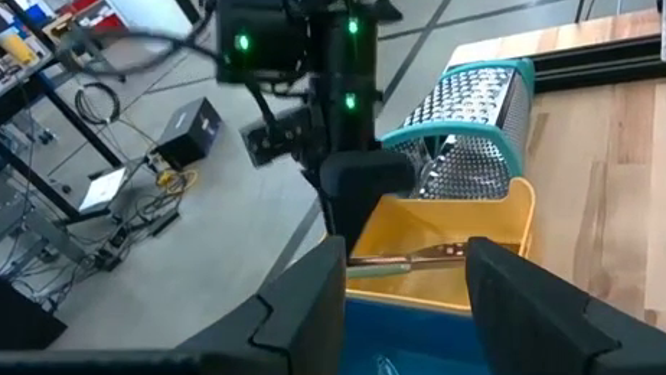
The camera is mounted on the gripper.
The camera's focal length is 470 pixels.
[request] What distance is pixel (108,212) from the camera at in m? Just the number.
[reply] 3.04
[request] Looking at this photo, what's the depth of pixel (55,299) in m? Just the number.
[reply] 2.67
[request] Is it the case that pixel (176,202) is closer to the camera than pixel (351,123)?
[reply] No
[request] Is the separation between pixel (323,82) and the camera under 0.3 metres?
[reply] No
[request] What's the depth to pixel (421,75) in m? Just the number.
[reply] 2.68
